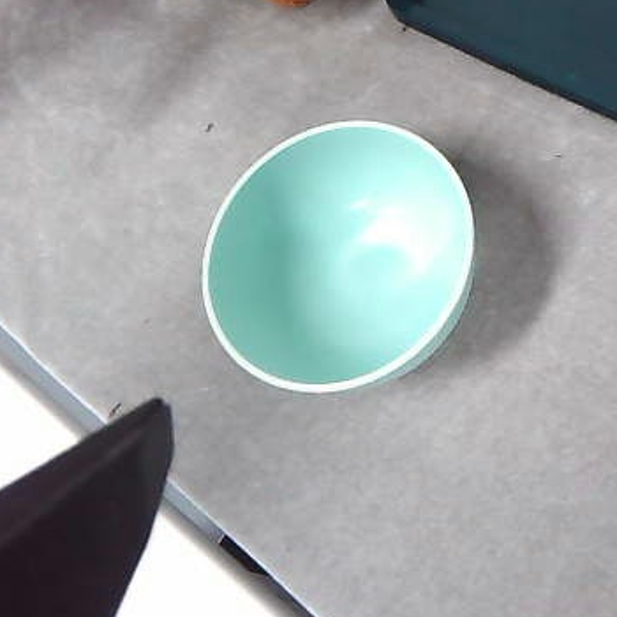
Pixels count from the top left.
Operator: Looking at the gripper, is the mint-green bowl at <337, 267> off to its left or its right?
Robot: Left.
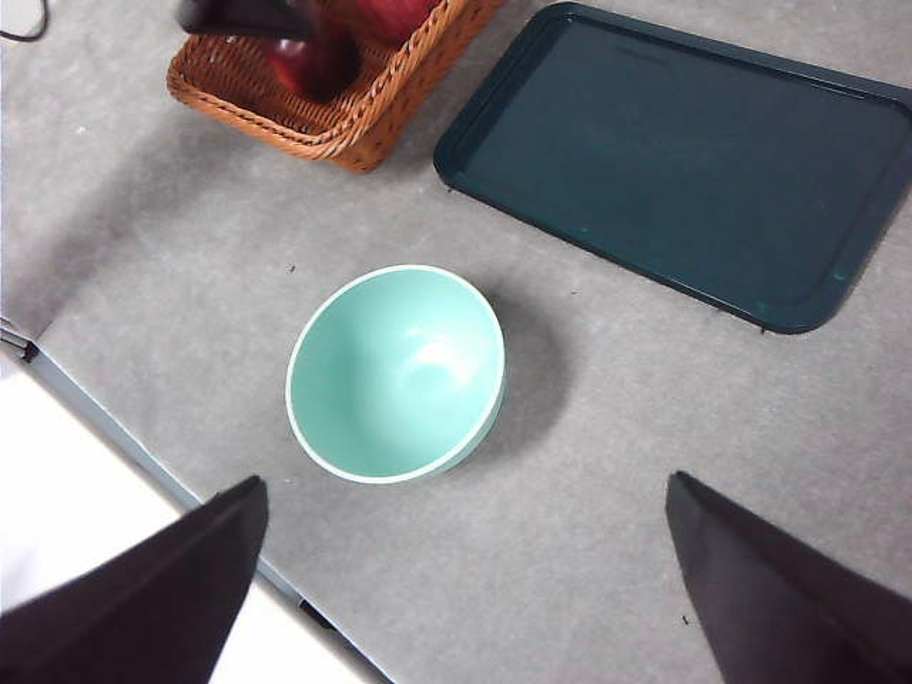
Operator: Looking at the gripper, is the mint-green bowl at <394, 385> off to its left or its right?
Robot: Left.
